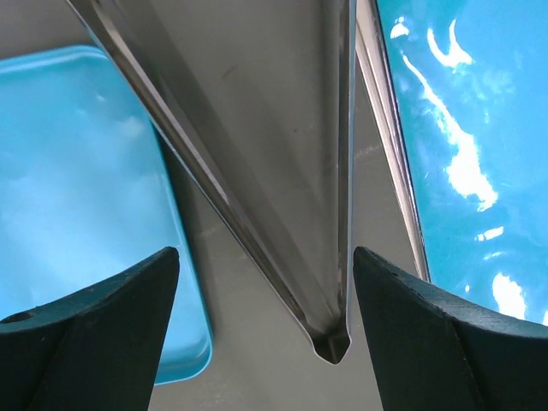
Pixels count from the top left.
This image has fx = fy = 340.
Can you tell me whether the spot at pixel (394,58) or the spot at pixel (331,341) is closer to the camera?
the spot at pixel (394,58)
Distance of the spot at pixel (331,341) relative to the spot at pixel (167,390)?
4.4 in
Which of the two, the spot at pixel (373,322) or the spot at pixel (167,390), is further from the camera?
the spot at pixel (167,390)
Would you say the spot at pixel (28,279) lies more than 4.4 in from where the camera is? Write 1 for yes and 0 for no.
1
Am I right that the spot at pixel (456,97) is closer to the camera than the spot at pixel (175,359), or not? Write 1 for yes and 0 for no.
1
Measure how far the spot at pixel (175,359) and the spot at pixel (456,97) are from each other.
8.5 in
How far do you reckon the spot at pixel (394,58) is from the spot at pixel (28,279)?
8.9 in
